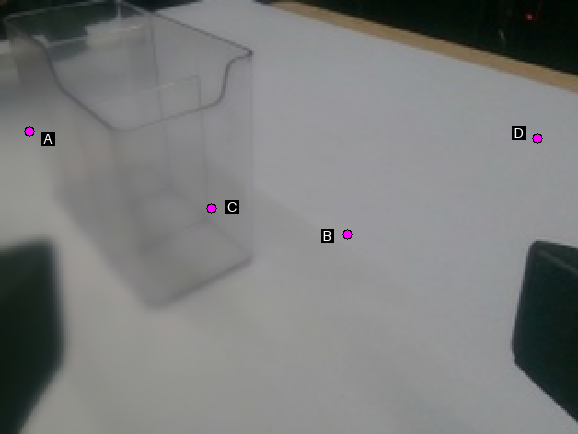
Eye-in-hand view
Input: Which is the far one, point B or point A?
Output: Depth comparison of point B and point A: the farther is point A.
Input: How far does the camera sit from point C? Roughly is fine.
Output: In camera coordinates, point C has a depth of 8in.
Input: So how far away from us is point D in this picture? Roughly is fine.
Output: In camera coordinates, point D has a depth of 15in.
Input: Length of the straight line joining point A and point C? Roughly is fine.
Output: Straight-line distance, point A to point C: 9in.
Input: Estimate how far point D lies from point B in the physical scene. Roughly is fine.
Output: As the crow flies, point B to point D is 7in.
